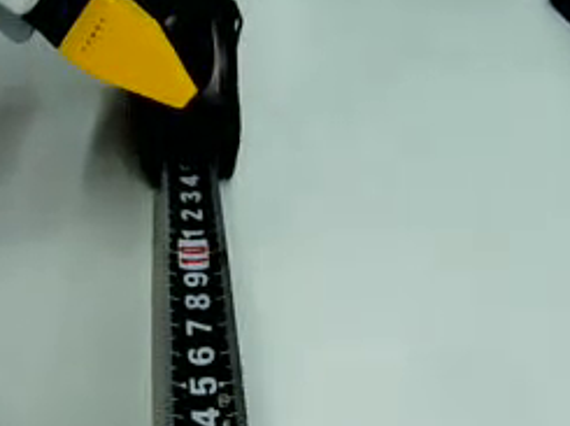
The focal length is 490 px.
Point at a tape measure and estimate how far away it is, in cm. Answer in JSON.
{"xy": [203, 420], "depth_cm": 12.4}
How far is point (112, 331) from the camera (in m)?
0.167
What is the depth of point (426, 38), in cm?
30.6
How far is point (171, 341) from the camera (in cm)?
14.5
